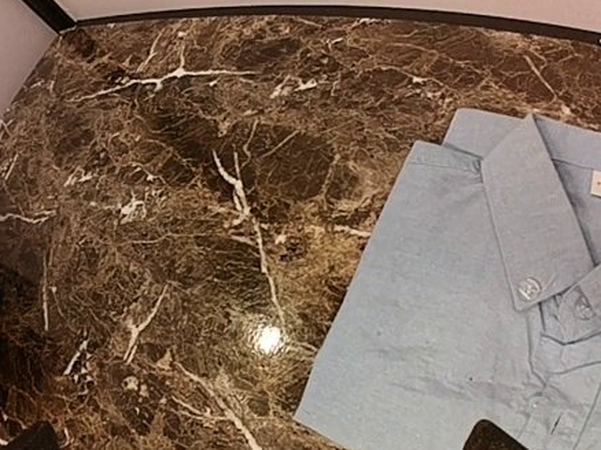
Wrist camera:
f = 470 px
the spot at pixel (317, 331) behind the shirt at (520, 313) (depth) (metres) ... 0.063
